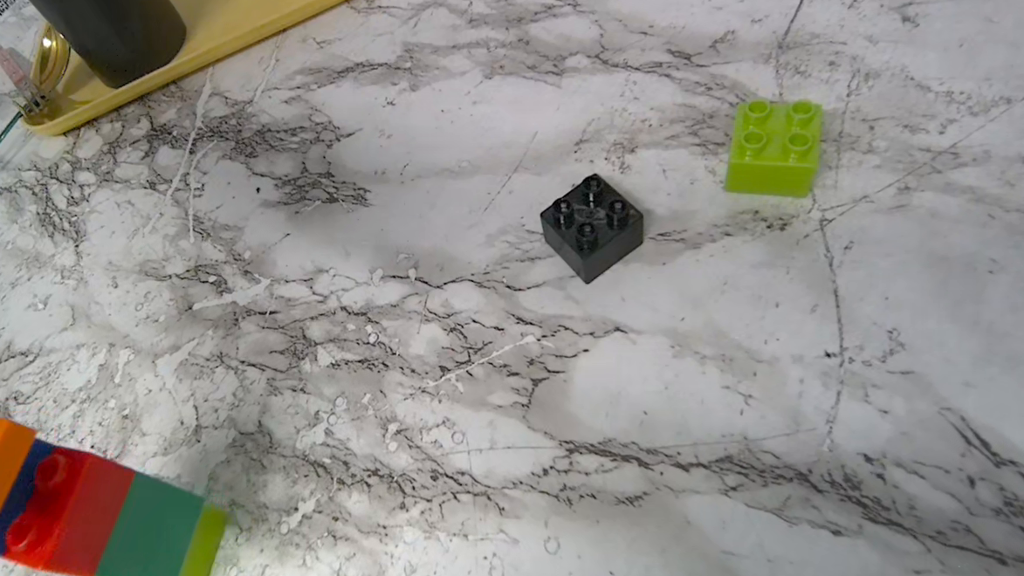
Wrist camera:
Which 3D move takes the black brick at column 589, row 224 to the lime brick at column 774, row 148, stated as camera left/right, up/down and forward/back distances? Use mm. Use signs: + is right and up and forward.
74, 28, -9
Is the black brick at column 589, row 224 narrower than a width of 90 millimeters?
yes
